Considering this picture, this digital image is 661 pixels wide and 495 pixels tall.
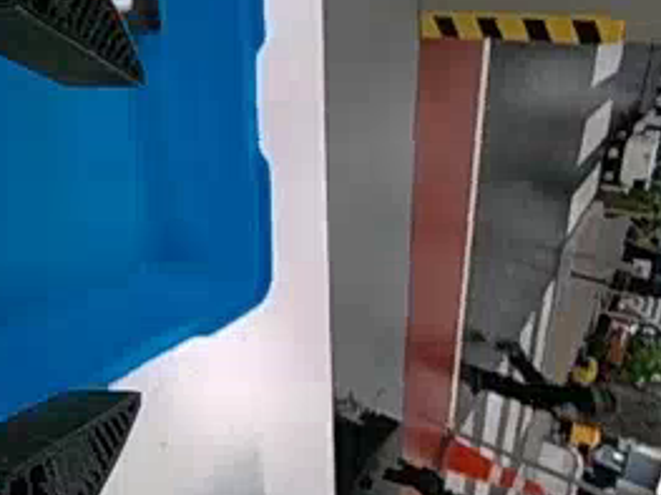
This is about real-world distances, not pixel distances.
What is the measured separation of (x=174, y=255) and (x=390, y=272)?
223.5 cm

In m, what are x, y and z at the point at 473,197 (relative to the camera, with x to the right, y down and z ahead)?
(0.939, -0.330, 3.545)

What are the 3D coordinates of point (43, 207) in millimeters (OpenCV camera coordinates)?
(-189, -27, 360)

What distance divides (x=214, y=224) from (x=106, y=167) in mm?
92

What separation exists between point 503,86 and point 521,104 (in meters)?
0.491

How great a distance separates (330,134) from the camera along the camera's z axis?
197.5 centimetres

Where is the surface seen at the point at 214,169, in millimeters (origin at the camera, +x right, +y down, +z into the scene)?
(-90, -61, 426)

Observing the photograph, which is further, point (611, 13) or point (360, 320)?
point (360, 320)

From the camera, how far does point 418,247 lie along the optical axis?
2.959 m

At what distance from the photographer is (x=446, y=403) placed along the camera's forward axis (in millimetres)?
3979

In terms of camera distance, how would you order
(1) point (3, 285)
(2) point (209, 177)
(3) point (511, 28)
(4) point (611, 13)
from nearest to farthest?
(1) point (3, 285) → (2) point (209, 177) → (4) point (611, 13) → (3) point (511, 28)

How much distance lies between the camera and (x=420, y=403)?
3.516 meters

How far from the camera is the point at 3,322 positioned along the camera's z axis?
34.9 centimetres

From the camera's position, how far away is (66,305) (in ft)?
1.271

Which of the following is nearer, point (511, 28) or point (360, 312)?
point (511, 28)

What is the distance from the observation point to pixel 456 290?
3650mm

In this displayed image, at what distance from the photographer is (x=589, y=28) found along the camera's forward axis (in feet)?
6.430

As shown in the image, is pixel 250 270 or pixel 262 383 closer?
pixel 250 270

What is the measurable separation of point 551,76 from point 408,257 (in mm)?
2788

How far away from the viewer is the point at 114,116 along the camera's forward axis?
395mm

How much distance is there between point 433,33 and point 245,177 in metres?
2.175

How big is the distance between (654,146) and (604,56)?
252.1cm

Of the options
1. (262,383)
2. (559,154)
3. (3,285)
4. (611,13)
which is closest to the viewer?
(3,285)
